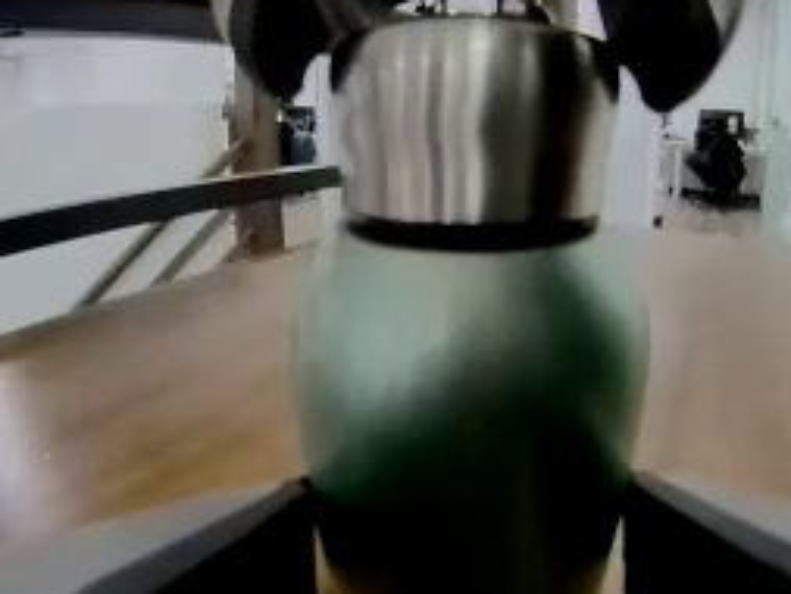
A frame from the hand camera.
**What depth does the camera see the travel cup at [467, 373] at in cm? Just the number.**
7.3

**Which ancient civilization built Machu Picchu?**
Machu Picchu was built by the Inca.

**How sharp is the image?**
The image is soft and blurry, with little fine detail.

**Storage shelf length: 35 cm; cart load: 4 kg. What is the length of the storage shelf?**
The storage shelf is 35 cm long.

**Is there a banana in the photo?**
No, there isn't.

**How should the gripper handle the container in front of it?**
Grip it firmly around its body and keep it upright in case there is liquid inside.

